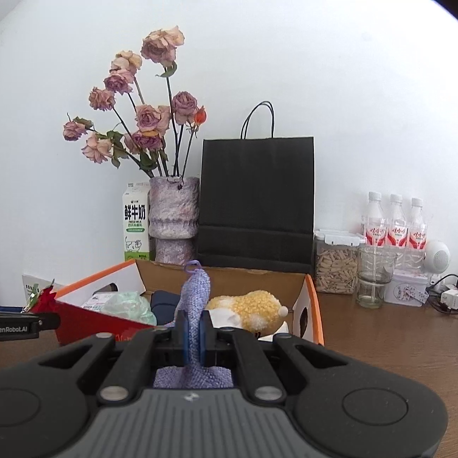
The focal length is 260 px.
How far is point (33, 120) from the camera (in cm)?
90.1
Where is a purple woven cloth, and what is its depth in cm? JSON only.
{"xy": [192, 299], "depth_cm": 13.3}
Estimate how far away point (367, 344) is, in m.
0.30
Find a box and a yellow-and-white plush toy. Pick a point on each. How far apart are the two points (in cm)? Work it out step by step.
Box: at (138, 243), depth ≈ 68.2 cm
Yellow-and-white plush toy: at (261, 314), depth ≈ 30.9 cm
Gap across the image ≈ 25.0 cm
Depth gap = 68.2 - 30.9 = 37.3 cm
Straight-line distance = √(gap across the image² + depth gap²) = √(25.0² + 37.3²) = 44.9 cm
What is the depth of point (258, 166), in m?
0.52
